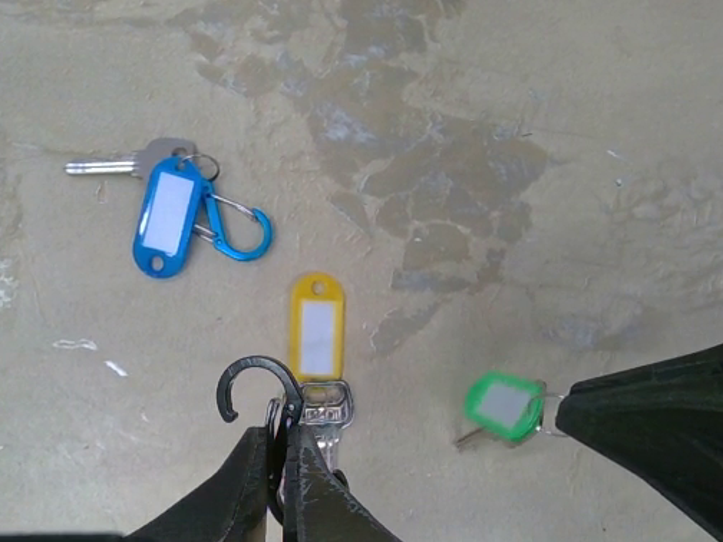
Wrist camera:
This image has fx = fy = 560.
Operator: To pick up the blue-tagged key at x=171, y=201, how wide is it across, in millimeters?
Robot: 22 mm
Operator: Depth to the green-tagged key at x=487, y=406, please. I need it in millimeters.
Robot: 227 mm
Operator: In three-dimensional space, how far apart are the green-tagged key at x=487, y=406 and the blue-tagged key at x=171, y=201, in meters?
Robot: 0.151 m
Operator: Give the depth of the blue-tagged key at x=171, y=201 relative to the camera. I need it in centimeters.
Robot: 22.1 cm
